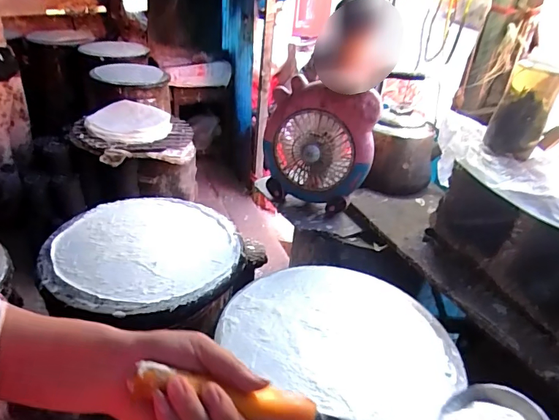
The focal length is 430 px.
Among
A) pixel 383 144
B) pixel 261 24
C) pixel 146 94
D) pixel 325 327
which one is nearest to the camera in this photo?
pixel 325 327

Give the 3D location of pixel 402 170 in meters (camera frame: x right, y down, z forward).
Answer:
(0.308, -0.099, 1.074)

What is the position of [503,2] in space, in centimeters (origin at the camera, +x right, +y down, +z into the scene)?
(54.8, -50.8, 105.9)

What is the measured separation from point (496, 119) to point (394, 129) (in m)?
0.270

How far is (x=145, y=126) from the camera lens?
1.815 metres

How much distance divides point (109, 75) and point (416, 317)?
6.379ft

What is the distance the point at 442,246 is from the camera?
0.937 metres

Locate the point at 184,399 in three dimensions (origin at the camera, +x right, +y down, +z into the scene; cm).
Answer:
(-6.5, 12.9, 29.1)

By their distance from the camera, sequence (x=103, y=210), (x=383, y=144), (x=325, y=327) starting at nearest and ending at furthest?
(x=325, y=327) → (x=103, y=210) → (x=383, y=144)

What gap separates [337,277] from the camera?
805 millimetres

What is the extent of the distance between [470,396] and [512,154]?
54.4 centimetres

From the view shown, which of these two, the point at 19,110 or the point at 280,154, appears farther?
the point at 19,110

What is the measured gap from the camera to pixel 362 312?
2.363 ft

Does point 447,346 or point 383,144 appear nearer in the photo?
point 447,346

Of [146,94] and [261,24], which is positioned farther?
[261,24]

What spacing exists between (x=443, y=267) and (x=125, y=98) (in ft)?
5.479

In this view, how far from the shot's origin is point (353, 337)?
675 mm

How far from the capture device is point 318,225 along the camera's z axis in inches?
38.69

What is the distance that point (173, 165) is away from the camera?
1.861 m

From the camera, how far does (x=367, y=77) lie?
5.339ft

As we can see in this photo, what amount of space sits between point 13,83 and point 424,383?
2.196 m

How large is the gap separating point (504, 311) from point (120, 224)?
765 millimetres

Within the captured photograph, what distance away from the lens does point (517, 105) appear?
0.807 metres
